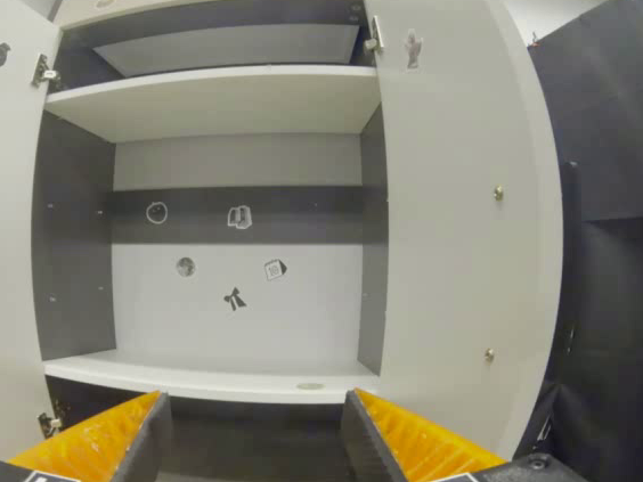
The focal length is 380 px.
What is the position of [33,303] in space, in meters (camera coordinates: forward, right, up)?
(0.400, -0.411, -0.101)

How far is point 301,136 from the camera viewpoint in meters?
0.678

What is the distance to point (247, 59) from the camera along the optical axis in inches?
24.31

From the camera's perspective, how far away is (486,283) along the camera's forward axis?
0.648 ft

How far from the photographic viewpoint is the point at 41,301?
16.62 inches

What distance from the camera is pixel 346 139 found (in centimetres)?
68.1

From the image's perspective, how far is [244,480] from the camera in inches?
19.51

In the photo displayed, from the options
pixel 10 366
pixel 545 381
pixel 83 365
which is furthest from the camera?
pixel 545 381

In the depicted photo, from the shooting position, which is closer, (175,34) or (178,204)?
(175,34)

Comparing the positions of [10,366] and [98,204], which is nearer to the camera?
[10,366]

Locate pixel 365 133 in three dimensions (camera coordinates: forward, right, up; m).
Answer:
(0.631, 0.084, 0.217)

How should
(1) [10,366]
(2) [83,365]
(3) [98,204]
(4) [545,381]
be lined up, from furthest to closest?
1. (4) [545,381]
2. (3) [98,204]
3. (2) [83,365]
4. (1) [10,366]

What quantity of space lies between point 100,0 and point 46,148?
0.291 meters

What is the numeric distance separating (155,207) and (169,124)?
0.666 feet

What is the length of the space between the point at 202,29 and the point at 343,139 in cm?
34.8

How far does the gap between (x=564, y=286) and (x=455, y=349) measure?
982 millimetres

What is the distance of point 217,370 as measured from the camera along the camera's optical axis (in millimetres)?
557

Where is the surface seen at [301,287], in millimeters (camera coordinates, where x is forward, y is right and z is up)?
(703, -37, -103)

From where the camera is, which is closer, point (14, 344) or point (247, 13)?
point (14, 344)

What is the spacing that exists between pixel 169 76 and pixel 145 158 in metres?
0.329

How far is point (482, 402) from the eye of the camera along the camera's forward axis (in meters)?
0.178

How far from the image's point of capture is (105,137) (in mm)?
586
